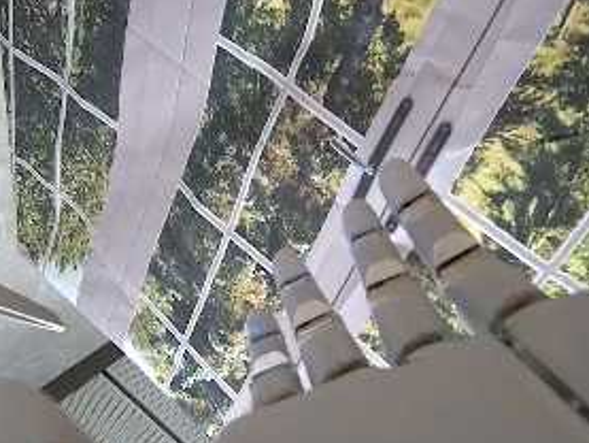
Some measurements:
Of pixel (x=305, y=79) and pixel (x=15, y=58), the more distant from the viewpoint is pixel (x=15, y=58).
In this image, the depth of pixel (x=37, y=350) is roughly 143 cm.
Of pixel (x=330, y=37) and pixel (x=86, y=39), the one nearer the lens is pixel (x=330, y=37).
